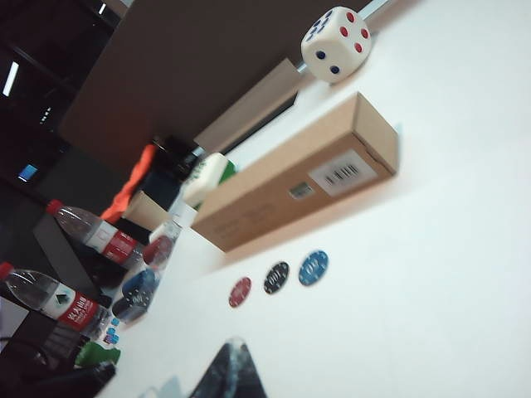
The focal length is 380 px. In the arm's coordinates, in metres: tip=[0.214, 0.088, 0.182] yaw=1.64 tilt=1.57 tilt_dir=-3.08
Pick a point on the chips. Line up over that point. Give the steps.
Chips: pixel (277, 277)
Going straight down, the gripper lands: below the image
Offset right in the image ≈ -0.136 m
Offset up in the image ≈ 0.244 m
Image right, in the arm's axes = (cos(yaw), sin(yaw)) = (cos(1.64), sin(1.64)) = (-0.069, 0.998)
Image up, in the arm's axes = (-sin(yaw), cos(yaw)) = (-0.998, -0.069)
Move = offset right × image right + offset up × image up = -0.136 × (-0.069, 0.998) + 0.244 × (-0.998, -0.069) = (-0.234, -0.153) m
Goal = tip + move = (0.214, 0.088) + (-0.234, -0.153) = (-0.020, -0.065) m
Length of the move = √((-0.234)² + (-0.153)²) = 0.280 m
Lined up already (within 0.02 m)? 0.280 ≥ 0.02, so no
